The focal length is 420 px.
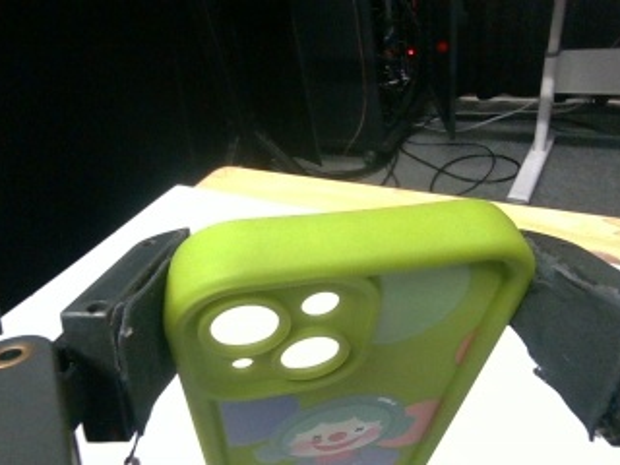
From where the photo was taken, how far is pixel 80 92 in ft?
3.619

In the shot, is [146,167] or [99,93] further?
[146,167]

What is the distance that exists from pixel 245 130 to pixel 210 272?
1.550 m

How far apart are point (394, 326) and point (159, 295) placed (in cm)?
4.7

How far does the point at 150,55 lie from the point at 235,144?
1.385 feet

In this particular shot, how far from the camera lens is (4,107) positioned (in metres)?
0.951

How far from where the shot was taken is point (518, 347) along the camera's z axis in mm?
321

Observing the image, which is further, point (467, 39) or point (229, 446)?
point (467, 39)

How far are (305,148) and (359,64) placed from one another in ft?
1.193

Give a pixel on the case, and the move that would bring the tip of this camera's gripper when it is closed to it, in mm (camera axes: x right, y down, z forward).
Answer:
(353,320), offset (1, 9, -29)

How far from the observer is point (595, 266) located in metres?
0.078

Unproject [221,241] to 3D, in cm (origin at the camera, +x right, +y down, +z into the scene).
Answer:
(-1.6, 0.2, 7.4)

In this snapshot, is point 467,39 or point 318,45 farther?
point 467,39

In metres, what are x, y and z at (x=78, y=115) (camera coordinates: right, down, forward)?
(-0.617, -0.312, 1.107)

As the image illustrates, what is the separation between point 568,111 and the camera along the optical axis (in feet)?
5.913

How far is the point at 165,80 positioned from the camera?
1.336 m

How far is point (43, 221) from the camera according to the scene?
107.1 cm

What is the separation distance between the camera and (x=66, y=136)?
3.570ft
